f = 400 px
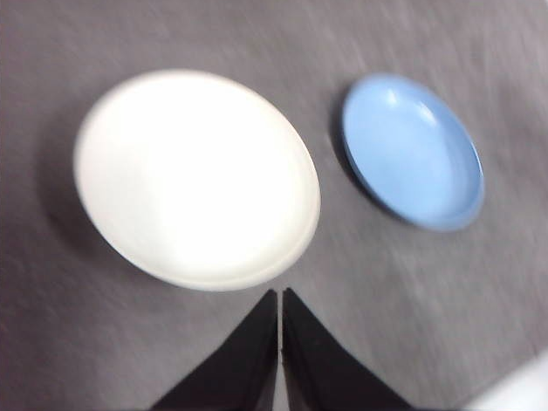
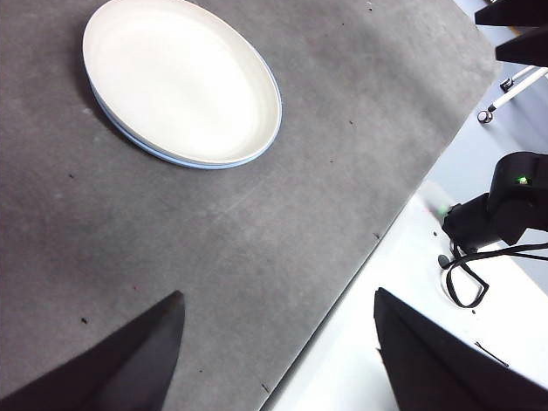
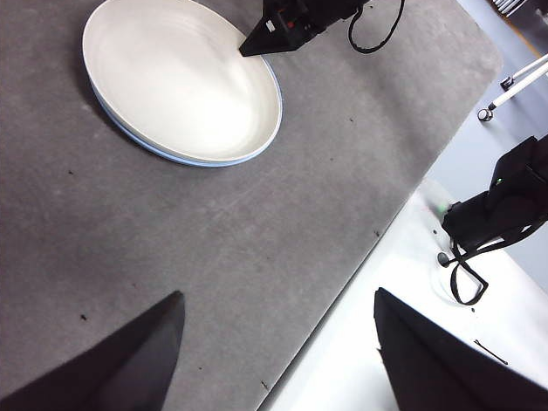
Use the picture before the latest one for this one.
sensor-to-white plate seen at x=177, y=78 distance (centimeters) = 42.7
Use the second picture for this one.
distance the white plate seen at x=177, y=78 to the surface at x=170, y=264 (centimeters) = 20.3
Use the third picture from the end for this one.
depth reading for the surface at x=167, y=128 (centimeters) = 35.8
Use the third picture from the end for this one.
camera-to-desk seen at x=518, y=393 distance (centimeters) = 41.0
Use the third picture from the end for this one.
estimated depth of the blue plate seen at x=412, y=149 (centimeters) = 48.4
